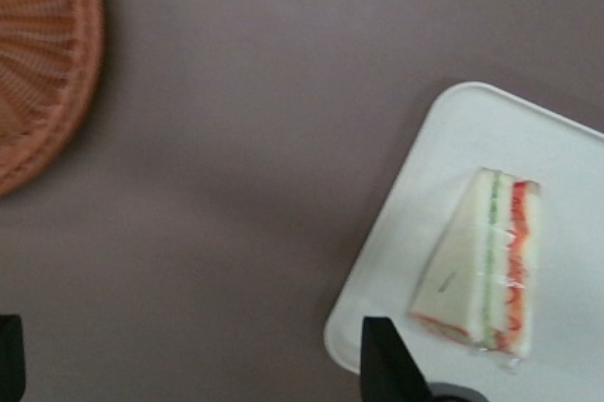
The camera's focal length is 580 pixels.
[request] Can the hand, opened 20 centimeters, get around the sandwich at column 481, row 264? (Y/N)
[reply] Y.
